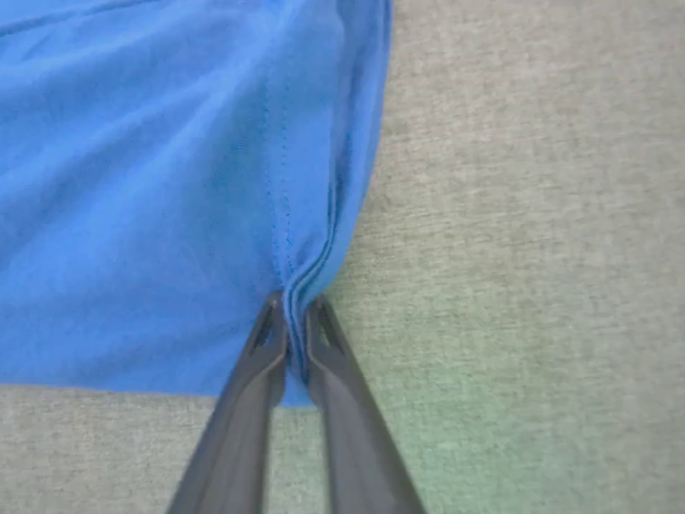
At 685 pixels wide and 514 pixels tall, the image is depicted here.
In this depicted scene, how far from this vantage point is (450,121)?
0.103 metres

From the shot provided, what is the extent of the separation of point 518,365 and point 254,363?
0.070 metres

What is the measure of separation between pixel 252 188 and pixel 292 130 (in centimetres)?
1.9

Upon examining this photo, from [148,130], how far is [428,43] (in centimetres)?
8.4

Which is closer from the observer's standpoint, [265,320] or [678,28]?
[265,320]

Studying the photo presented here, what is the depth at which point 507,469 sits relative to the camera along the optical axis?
9.6cm

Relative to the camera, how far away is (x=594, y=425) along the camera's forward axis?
98 millimetres

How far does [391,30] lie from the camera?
10.6cm

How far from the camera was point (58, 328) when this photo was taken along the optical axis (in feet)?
0.284

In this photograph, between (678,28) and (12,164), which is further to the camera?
(678,28)

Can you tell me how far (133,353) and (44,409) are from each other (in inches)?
1.39

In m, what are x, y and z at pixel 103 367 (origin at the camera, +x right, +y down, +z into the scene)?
(-0.066, 0.031, 0.089)

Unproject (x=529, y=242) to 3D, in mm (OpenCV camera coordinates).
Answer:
(49, -4, 101)

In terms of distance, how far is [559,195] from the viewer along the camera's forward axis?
0.102 metres

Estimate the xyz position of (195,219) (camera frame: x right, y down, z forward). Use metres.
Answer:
(-0.038, -0.010, 0.087)

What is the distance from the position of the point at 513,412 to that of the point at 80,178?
132mm

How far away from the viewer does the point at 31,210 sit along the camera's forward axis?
86 millimetres

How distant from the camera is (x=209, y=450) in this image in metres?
0.055

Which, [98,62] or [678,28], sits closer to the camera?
[98,62]

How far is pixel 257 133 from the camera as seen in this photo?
0.092 metres

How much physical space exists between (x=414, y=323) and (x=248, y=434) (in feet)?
0.176
